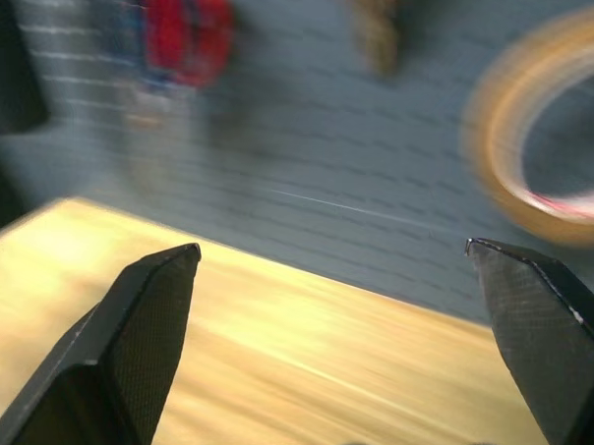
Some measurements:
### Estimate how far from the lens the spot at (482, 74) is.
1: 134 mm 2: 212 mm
2

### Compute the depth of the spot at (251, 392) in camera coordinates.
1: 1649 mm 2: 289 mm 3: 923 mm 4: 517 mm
2

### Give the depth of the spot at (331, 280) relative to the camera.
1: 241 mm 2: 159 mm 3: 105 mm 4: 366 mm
4

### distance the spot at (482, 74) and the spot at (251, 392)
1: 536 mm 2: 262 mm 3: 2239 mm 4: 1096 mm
2

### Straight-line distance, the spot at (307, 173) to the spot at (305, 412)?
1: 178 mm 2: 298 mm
1

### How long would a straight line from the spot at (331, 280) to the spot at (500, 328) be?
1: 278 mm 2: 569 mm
1

